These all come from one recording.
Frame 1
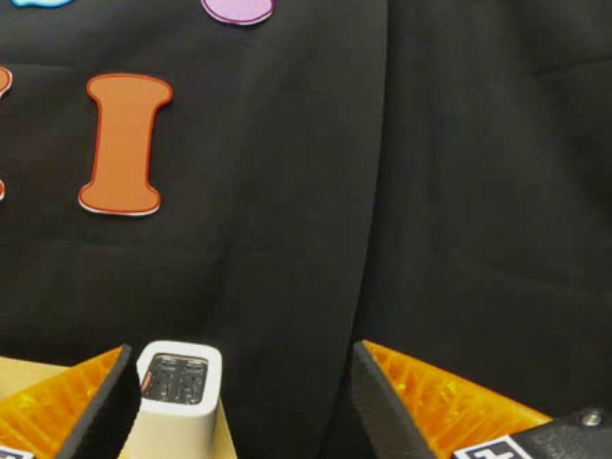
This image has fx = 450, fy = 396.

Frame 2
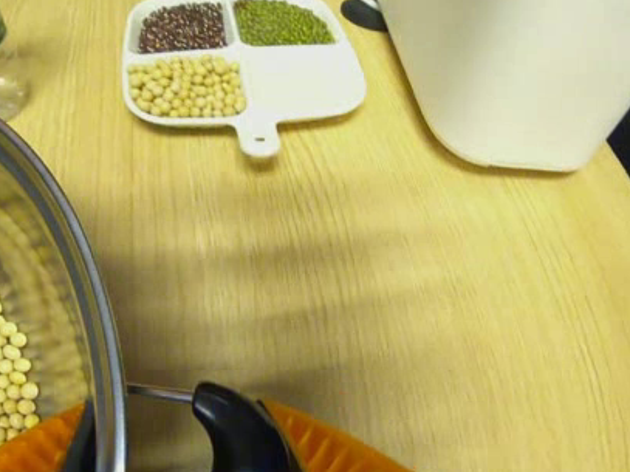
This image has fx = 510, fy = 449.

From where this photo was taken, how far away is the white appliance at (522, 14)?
19.5 cm.
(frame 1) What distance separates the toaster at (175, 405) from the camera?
47.4 cm.
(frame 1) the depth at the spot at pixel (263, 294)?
88.0 cm.
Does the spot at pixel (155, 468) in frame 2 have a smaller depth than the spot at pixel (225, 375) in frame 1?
Yep.
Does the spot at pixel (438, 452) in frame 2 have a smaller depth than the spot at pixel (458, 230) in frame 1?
Yep.
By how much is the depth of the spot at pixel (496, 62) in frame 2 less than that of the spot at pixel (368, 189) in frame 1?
62.2 cm.
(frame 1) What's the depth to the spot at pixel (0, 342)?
75.4 cm.
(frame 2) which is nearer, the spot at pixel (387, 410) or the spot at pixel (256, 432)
The spot at pixel (256, 432).
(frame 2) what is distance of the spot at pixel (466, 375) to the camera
22.4 cm.
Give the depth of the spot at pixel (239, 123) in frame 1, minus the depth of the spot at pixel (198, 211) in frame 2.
54.6 cm.
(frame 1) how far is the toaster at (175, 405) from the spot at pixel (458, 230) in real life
53.2 cm.
